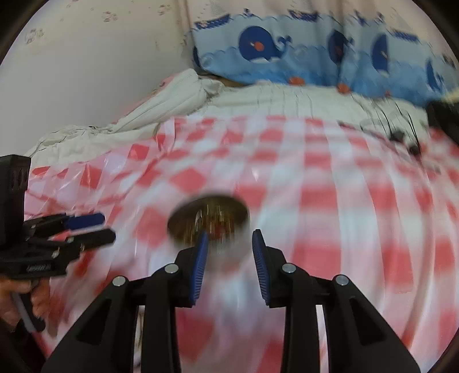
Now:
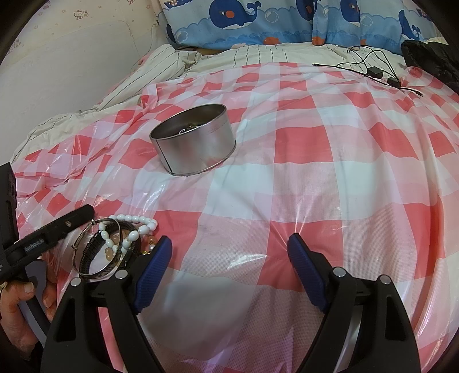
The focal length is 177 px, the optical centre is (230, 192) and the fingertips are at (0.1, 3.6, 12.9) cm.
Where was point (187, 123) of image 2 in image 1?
[207, 201]
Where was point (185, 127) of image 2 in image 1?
[203, 208]
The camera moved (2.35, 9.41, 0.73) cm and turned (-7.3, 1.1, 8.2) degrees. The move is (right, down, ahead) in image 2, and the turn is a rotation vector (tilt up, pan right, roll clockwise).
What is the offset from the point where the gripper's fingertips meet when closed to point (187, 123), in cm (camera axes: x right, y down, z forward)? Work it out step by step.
Same point in image 1: (207, 201)
Lens distortion: too large to triangulate
Estimated depth ~ 24.1 cm
Right of the camera ~ -6.3 cm
Down from the camera ~ -10.2 cm
Offset = (right, down, depth) - fingertips = (-6.3, -10.2, 24.1) - (0.1, 3.6, 12.9) = (-6.4, -13.8, 11.2) cm
Is that point where the fingertips would close? no
